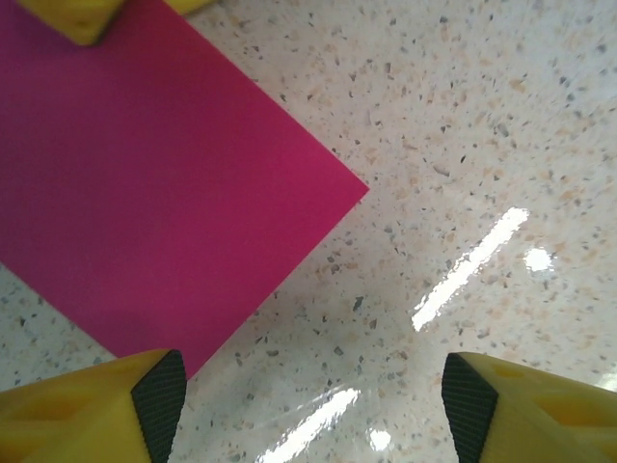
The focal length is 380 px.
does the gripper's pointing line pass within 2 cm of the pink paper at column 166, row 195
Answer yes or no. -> No.
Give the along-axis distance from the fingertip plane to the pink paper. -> 3.1 cm.
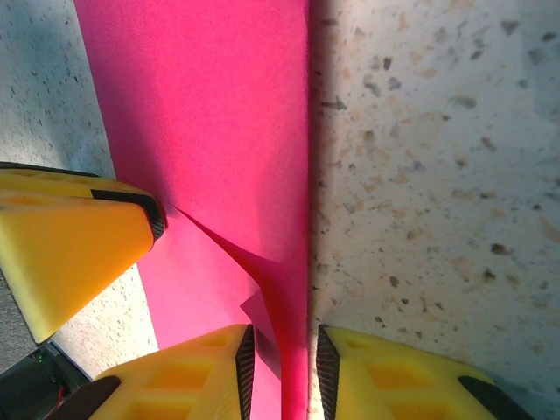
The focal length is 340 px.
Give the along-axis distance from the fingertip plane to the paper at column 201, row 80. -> 2.3 cm.
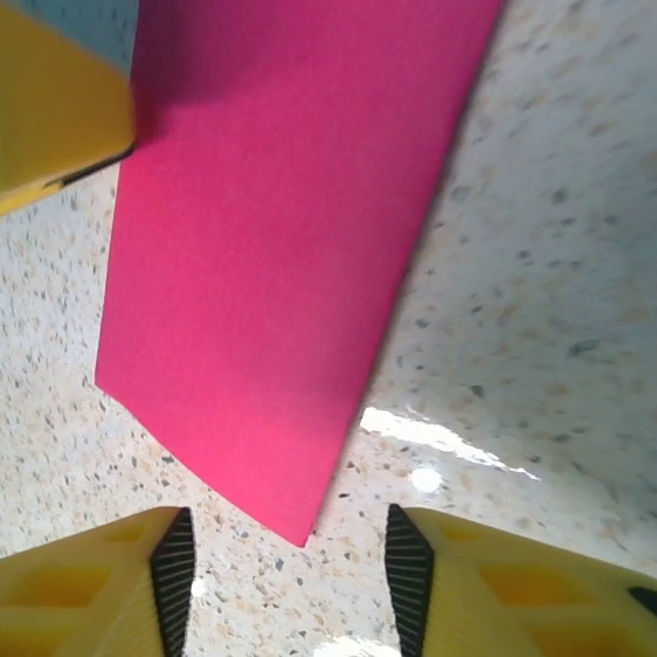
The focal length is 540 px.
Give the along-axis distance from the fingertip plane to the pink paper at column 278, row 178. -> 6.1 cm.
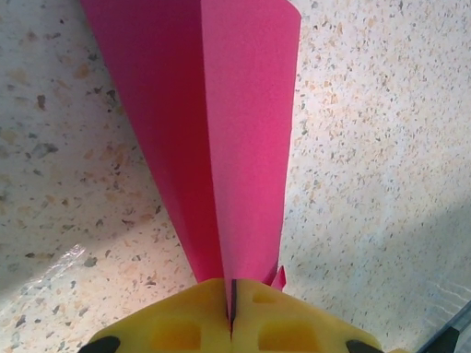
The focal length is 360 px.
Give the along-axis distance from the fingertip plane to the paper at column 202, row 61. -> 4.4 cm.
